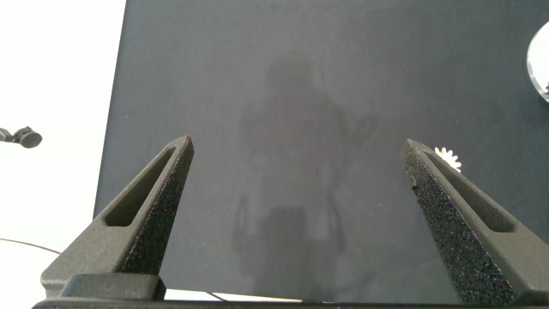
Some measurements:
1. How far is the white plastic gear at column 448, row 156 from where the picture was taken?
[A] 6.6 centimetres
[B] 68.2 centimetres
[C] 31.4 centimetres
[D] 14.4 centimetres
C
